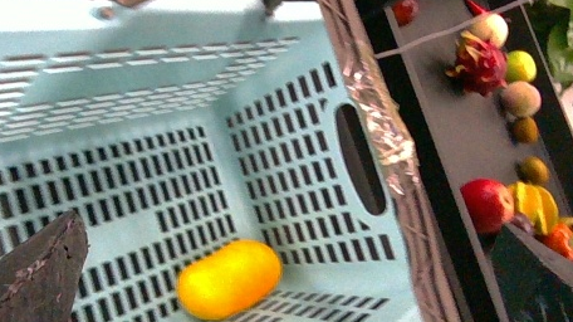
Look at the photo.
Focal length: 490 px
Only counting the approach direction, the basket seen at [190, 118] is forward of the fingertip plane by 40.1cm.
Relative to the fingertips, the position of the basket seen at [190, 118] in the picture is higher.
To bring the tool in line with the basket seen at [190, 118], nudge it left.
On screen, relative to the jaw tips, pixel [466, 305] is lower.
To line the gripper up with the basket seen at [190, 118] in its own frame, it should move 7.1cm left and 19.0cm down.
